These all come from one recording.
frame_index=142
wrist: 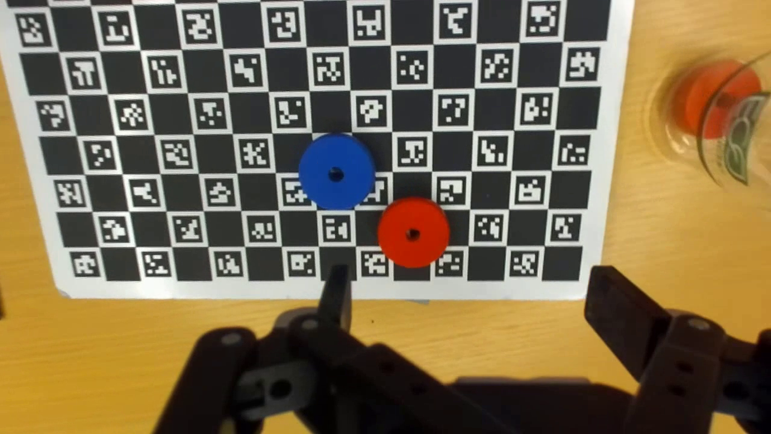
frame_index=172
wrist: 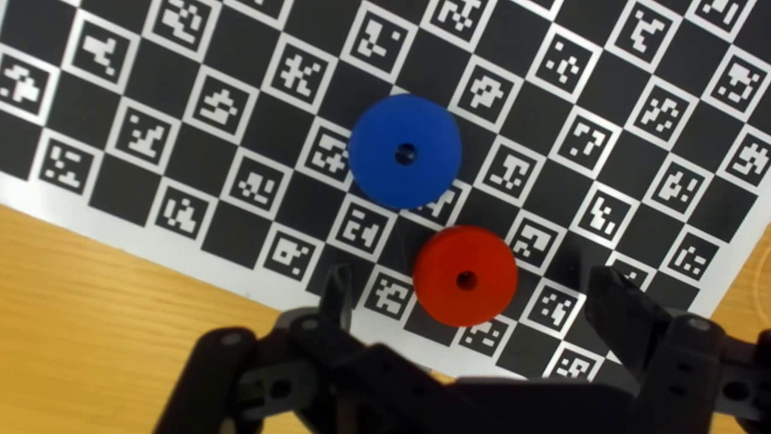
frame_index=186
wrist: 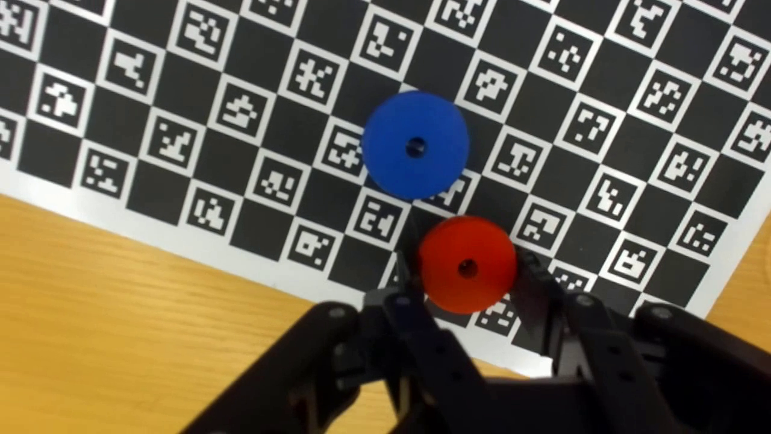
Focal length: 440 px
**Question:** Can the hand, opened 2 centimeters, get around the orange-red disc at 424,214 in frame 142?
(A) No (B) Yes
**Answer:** (A)

